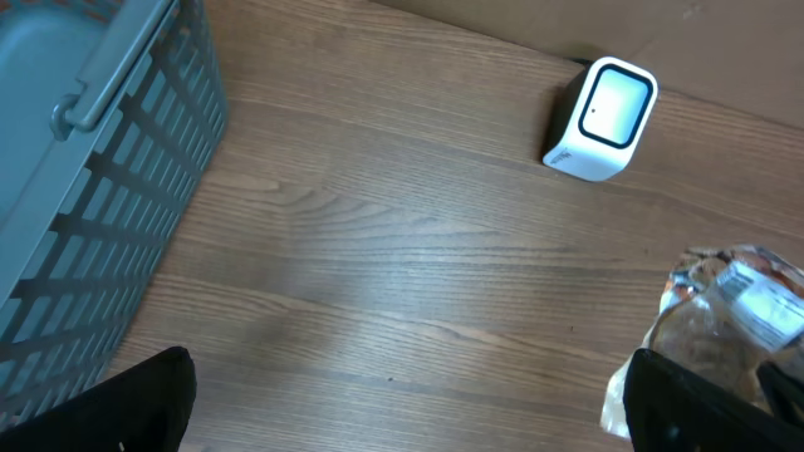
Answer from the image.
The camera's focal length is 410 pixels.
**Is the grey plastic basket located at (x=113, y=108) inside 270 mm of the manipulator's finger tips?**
Yes

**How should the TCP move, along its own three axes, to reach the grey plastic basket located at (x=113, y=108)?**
Left by 139 mm, then up by 38 mm, then forward by 128 mm

